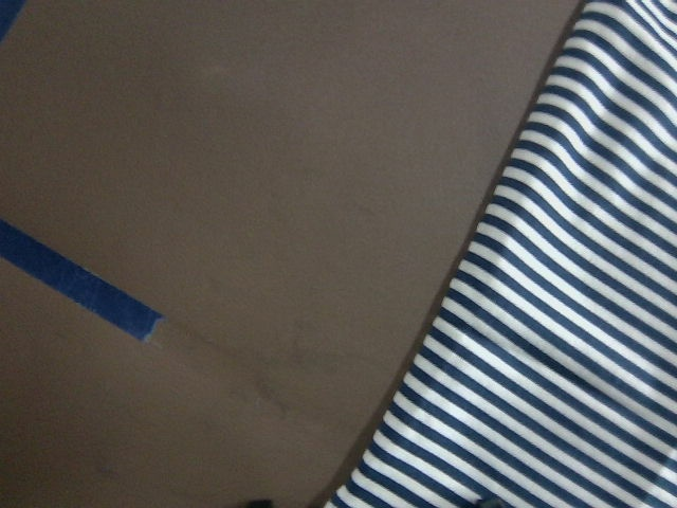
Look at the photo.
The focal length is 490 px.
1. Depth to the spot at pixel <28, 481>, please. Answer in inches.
about 5.9 in
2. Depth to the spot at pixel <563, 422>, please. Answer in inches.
about 6.0 in
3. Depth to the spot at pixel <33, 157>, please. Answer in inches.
about 6.1 in
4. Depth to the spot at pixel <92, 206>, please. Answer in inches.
about 6.0 in
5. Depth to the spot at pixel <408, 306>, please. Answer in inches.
about 6.0 in
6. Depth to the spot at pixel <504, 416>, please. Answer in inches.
about 5.9 in
